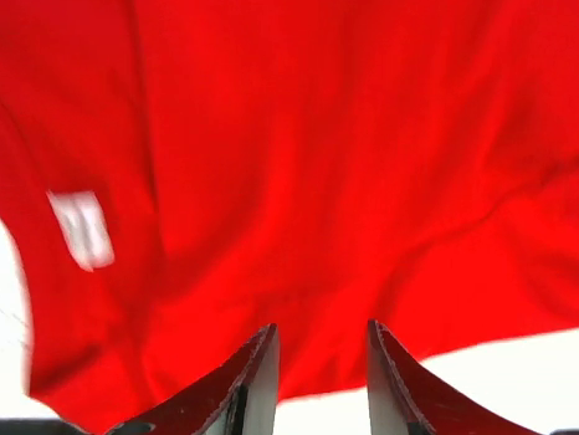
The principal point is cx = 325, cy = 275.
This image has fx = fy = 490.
Tell me the x, y and z of the small white label as seen from the camera, in cm, with x right, y down, z forward. -> (-10.9, -2.8, 21.4)
